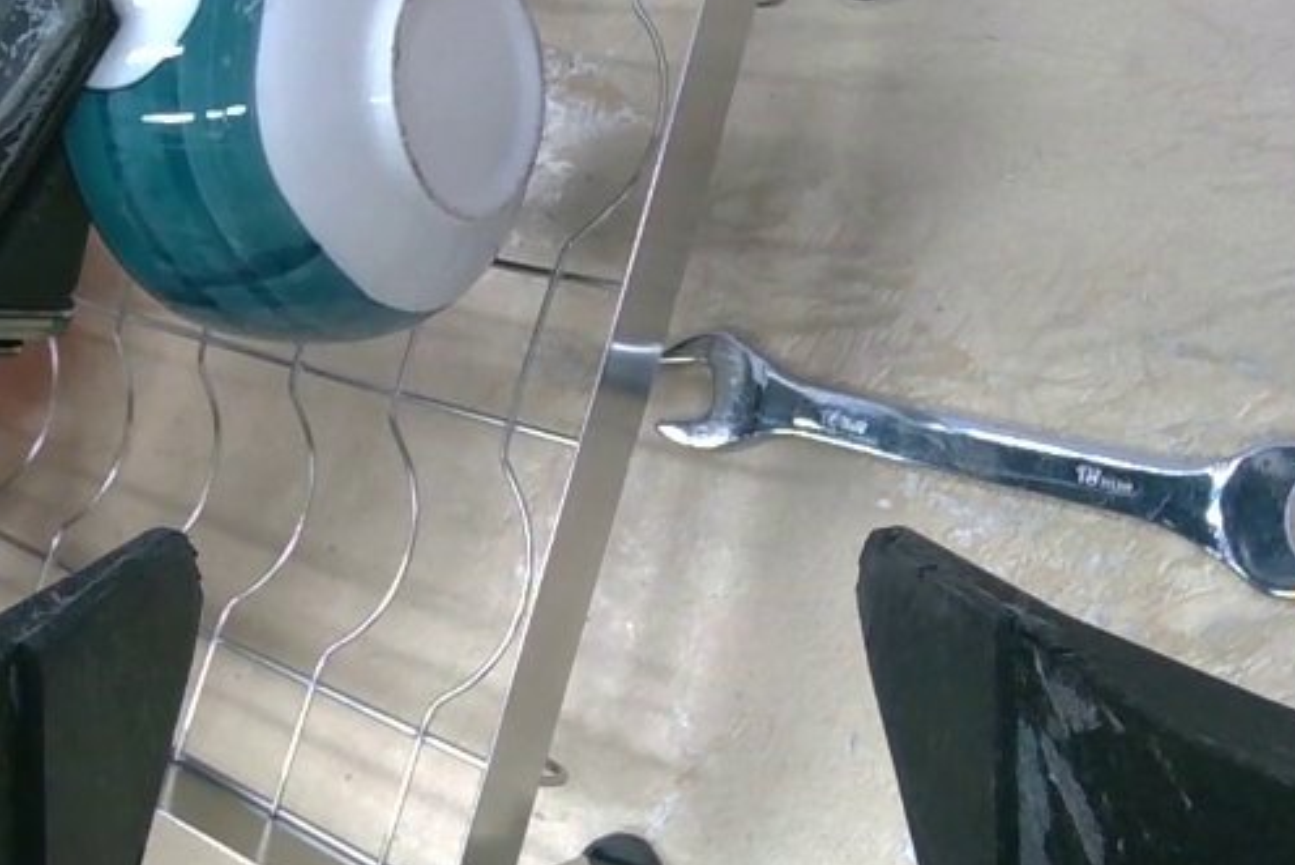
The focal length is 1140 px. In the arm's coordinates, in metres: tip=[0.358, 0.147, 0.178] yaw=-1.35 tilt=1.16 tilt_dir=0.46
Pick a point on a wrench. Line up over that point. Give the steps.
Wrench: pixel (1223, 505)
Where the gripper would land: (845, 608)
Gap right in the image ≈ 0.088 m
Gap up in the image ≈ 0.020 m
Image right, in the arm's axes = (cos(yaw), sin(yaw)) = (cos(-1.35), sin(-1.35)) = (0.219, -0.976)
Image up, in the arm's axes = (-sin(yaw), cos(yaw)) = (0.976, 0.219)
Move = gap right · image right + gap up · image up = 0.088 · (0.219, -0.976) + 0.020 · (0.976, 0.219) = (0.039, -0.082) m
New position = tip + move = (0.358, 0.147) + (0.039, -0.082) = (0.397, 0.065) m
Length of the move = √(0.039² + (-0.082)²) = 0.091 m
Lined up before the move (within 0.02 m)? 0.091 ≥ 0.02, so no
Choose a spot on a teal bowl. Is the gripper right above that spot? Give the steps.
Teal bowl: pixel (309, 113)
Where the gripper would land: (845, 608)
Gap right in the image ≈ -0.057 m
Gap up in the image ≈ 0.085 m
Image right, in the arm's axes = (cos(yaw), sin(yaw)) = (cos(-1.35), sin(-1.35)) = (0.219, -0.976)
Image up, in the arm's axes = (-sin(yaw), cos(yaw)) = (0.976, 0.219)
Move = gap right · image right + gap up · image up = -0.057 · (0.219, -0.976) + 0.085 · (0.976, 0.219) = (0.070, 0.074) m
New position = tip + move = (0.358, 0.147) + (0.070, 0.074) = (0.428, 0.221) m
Length of the move = √(0.070² + 0.074²) = 0.102 m
Lined up (within 0.02 m)? 0.102 ≥ 0.02, so no
